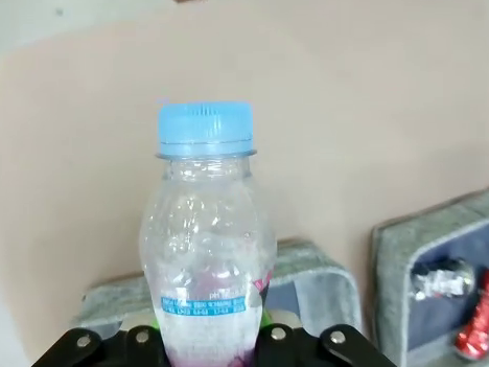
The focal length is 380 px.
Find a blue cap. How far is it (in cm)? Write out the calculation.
Pixel: (217, 129)
Endpoints: (159, 131), (252, 128)
Size in pixels = sqrt((252 - 159)^2 + (131 - 128)^2) = 93 px
Physical size: about 2.7 cm
Depth = focal length * physical size / size in pixels = 380 * 2.7 / 93 = 11.0 cm
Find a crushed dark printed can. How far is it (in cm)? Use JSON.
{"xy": [449, 276], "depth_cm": 36.4}
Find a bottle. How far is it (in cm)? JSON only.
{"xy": [208, 242], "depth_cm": 10.0}
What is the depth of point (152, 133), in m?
0.390
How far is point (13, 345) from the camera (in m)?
1.334
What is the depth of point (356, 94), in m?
0.386
